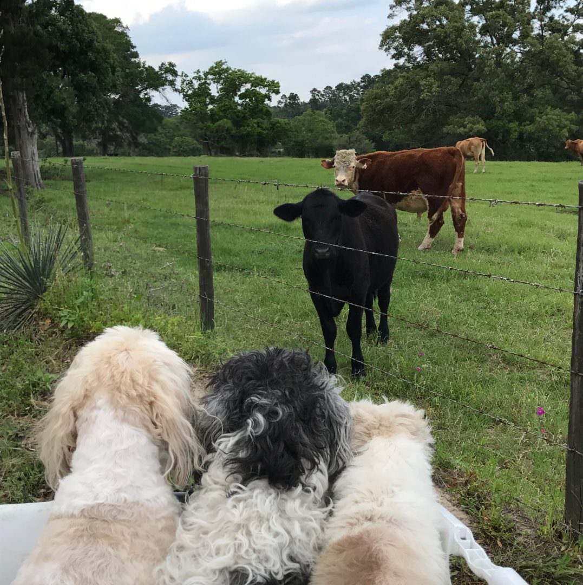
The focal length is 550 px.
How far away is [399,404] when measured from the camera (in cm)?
273

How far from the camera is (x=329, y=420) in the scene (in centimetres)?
230

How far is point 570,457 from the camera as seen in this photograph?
103 inches

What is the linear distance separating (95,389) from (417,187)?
9213mm

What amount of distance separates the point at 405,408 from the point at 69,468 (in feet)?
5.04

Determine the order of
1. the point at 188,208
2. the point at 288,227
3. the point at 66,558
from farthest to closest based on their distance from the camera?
the point at 188,208 > the point at 288,227 > the point at 66,558

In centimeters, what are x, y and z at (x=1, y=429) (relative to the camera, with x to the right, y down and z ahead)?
(-188, 88, 359)

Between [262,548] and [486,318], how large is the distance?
4851 millimetres

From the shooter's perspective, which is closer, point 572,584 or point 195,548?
point 195,548

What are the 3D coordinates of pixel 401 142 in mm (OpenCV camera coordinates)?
(8877, -12032, 44594)

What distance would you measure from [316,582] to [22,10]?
18759 millimetres

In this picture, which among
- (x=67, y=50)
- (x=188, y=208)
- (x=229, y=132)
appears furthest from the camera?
(x=229, y=132)

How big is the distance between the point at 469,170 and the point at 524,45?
22.9 meters

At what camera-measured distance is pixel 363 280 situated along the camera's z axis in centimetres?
509

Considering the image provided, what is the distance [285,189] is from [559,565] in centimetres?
1595

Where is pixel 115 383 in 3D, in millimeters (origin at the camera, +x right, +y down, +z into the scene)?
(-726, 376, 2289)

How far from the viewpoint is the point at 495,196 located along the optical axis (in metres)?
15.3

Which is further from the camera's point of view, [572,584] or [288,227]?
[288,227]

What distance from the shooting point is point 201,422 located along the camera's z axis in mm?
2402

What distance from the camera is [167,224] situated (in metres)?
12.7

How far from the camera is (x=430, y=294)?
7059 millimetres

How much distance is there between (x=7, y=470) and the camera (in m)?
3.25

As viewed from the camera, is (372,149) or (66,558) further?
(372,149)
